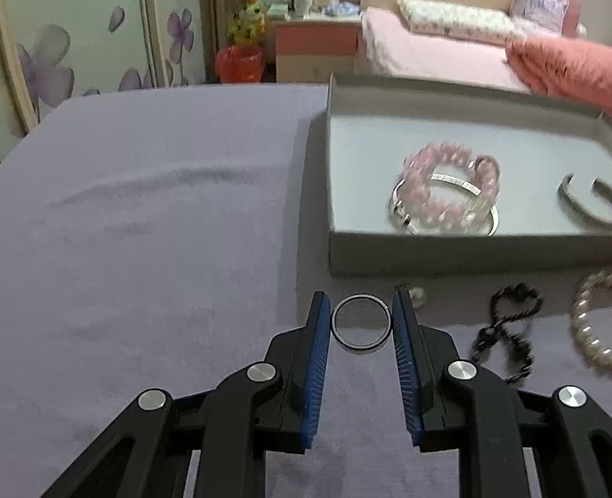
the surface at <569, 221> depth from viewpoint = 8.6 inches
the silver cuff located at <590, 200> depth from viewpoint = 9.2 inches
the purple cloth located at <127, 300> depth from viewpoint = 7.3 inches
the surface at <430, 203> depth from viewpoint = 8.7 inches
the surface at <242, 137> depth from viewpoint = 11.5 inches
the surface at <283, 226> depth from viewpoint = 8.8 inches
